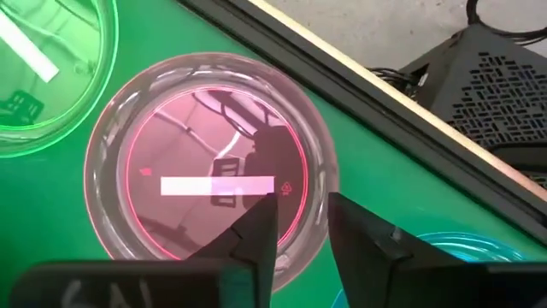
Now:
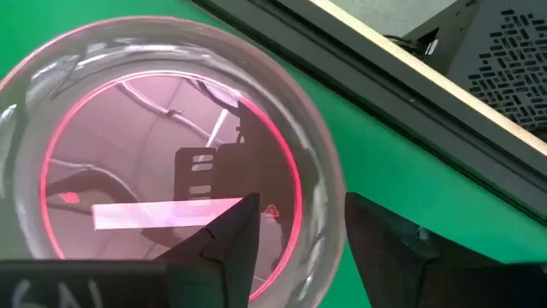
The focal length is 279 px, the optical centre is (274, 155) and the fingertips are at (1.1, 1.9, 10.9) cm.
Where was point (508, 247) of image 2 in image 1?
[462, 227]
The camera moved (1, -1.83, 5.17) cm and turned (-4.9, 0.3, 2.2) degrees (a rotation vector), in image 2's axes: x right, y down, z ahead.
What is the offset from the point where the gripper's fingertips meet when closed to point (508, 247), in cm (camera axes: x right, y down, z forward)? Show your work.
Match in image 1: (462, 227)
Lens distortion: small
Corrected for the turn = (462, 227) rotated by (4.9, -0.3, -2.2) degrees = (459, 195)
Parallax in y = 195 − 247 = -52 px
Pixels from centre = 195 − 155 = 40 px
Depth = (focal length × move down − pixels from centre × move ahead) ÷ parallax = (279 × (-1.83) − 40 × 5.17) ÷ (-52) = (-510.57 − 206.8) ÷ (-52) = -717.37 ÷ (-52) = 13.8 cm
Right of the camera = (x − centre x) × depth ÷ focal length = (508 − 274) × 13.8 ÷ 279 = 11.6 cm
Down from the camera = (y − centre y) × depth ÷ focal length = (247 − 155) × 13.8 ÷ 279 = 4.6 cm
From the fingertips = (right, down, depth) − fingertips = (11.6, 4.6, 13.8) − (1.1, 1.9, 10.9) = (10.5, 2.7, 2.9) cm
Would closing now pinch that exact spot? no
